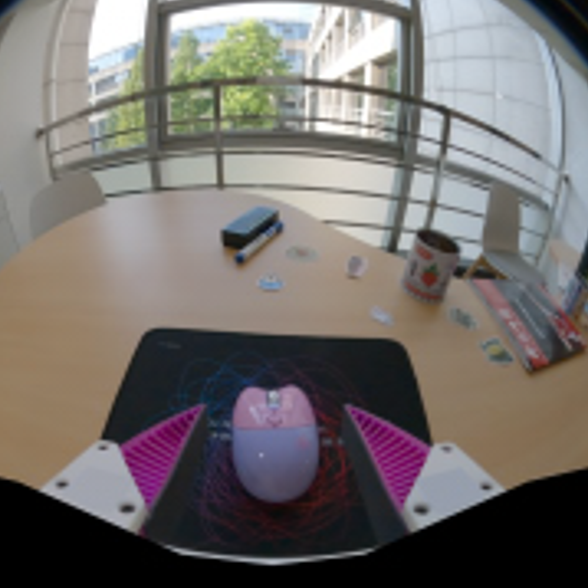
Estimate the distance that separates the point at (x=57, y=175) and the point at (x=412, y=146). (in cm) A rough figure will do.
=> 244 centimetres or so.
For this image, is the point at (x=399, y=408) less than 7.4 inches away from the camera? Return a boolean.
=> False
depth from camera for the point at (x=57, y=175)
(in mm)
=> Roughly 1431 millimetres.
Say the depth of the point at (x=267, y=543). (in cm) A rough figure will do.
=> Roughly 14 centimetres.
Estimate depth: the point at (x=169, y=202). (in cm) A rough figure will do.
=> Its depth is about 65 centimetres.
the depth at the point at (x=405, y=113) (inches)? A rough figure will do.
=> I'd say 52 inches.
